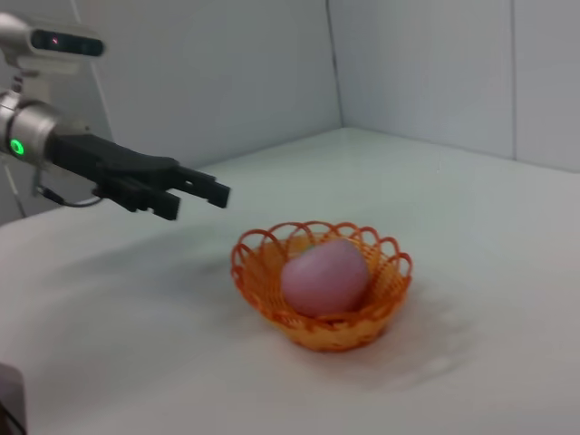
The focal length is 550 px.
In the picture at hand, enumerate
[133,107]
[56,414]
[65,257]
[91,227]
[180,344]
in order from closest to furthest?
[56,414] → [180,344] → [65,257] → [91,227] → [133,107]

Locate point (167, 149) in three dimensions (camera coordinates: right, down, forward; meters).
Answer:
(-0.208, -0.112, 0.887)

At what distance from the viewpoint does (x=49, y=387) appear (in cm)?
39.5

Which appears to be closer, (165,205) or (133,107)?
(165,205)

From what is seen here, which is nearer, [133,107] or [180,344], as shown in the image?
[180,344]

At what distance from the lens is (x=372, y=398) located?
1.076 feet

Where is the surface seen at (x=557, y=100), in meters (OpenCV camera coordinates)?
(0.281, -0.127, 0.595)

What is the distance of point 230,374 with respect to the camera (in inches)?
14.66

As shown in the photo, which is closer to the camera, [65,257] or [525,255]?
[525,255]

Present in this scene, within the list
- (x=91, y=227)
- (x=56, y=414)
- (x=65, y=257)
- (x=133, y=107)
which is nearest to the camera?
(x=56, y=414)

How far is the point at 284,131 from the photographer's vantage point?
95.8 cm

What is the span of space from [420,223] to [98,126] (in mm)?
563

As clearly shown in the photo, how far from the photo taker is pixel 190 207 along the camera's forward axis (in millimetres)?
719

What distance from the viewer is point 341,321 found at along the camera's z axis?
38.1cm

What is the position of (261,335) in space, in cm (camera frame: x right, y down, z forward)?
(-2.6, 8.8, 41.0)

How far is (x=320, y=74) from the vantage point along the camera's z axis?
954 millimetres

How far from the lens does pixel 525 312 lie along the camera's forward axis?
15.07 inches

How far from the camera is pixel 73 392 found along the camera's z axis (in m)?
0.383

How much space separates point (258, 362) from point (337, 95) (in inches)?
27.04

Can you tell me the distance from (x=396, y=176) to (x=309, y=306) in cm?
35.2

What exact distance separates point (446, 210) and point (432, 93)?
26.0cm

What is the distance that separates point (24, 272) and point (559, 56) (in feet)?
2.017

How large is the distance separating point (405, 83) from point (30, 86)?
0.515 meters
